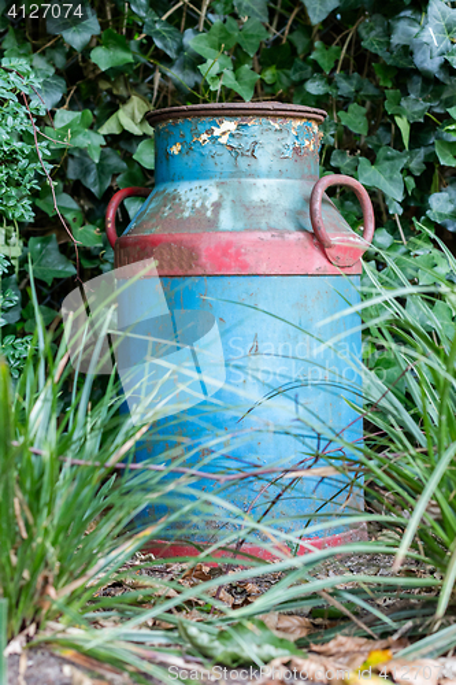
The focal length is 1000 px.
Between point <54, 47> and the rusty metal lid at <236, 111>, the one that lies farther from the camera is point <54, 47>.
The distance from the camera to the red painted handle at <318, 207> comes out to 4 ft.
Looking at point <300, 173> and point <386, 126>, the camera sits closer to point <300, 173>.
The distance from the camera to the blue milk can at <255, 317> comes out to 4 ft.
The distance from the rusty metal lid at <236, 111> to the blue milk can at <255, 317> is 1 ft.
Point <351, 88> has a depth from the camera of 6 ft.
